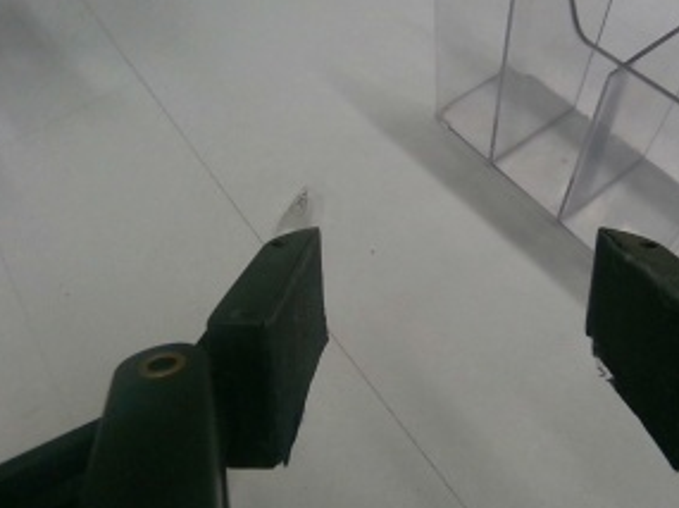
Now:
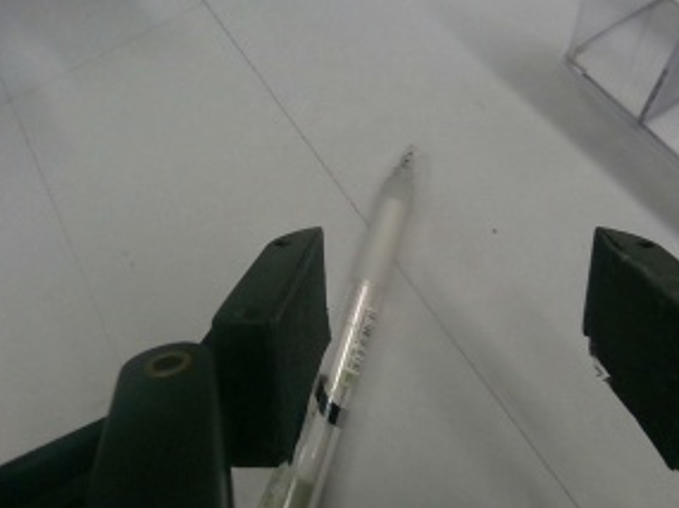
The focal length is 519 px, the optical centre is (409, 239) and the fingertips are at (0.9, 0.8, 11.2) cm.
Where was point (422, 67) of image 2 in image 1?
[320, 126]
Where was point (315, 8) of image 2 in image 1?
[234, 81]
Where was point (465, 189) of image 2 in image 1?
[350, 220]
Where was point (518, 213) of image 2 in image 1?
[393, 237]
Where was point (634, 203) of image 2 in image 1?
[486, 225]
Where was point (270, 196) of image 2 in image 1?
[189, 234]
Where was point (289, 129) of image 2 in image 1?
[208, 179]
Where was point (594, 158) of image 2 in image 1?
[455, 192]
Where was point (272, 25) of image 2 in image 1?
[197, 95]
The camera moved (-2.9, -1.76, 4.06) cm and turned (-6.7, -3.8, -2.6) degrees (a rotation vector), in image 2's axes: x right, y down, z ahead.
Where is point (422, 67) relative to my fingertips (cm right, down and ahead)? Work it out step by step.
Same point in image 1: (320, 126)
Lens distortion: small
Corrected for the turn = (320, 126) rotated by (6.7, 3.8, 2.6) degrees = (359, 59)
Shift in x = 359 - 422 = -63 px
Pixels from centre = 359 - 409 = -50 px
Depth = (focal length · move right - pixels from centre · move ahead) / shift = (519 · (-2.9) - (-50) · 4.06) / (-63) = (-1505.1 - (-203)) / (-63) = -1302.1 / (-63) = 20.7 cm
Right of the camera = (x - centre x) · depth / focal length = (422 - 409) · 20.7 / 519 = 0.5 cm
Down from the camera = (y - centre y) · depth / focal length = (67 - 239) · 20.7 / 519 = -6.9 cm
From the fingertips = (right, down, depth) - fingertips = (0.5, -6.9, 20.7) - (0.9, 0.8, 11.2) = (-0.4, -7.7, 9.5) cm
If I closed now, would that point be between the fingertips? no
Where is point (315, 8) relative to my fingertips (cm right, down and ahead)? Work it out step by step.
Same point in image 1: (234, 81)
Lens distortion: small
Corrected for the turn = (234, 81) rotated by (6.7, 3.8, 2.6) degrees = (274, 9)
Shift in x = 274 - 315 = -41 px
Pixels from centre = 274 - 409 = -135 px
Depth = (focal length · move right - pixels from centre · move ahead) / shift = (519 · (-2.9) - (-135) · 4.06) / (-41) = (-1505.1 - (-548.1)) / (-41) = -957 / (-41) = 23.3 cm
Right of the camera = (x - centre x) · depth / focal length = (315 - 409) · 23.3 / 519 = -4.2 cm
Down from the camera = (y - centre y) · depth / focal length = (8 - 239) · 23.3 / 519 = -10.4 cm
From the fingertips = (right, down, depth) - fingertips = (-4.2, -10.4, 23.3) - (0.9, 0.8, 11.2) = (-5.1, -11.2, 12.1) cm
If I closed now, would that point be between the fingertips? no
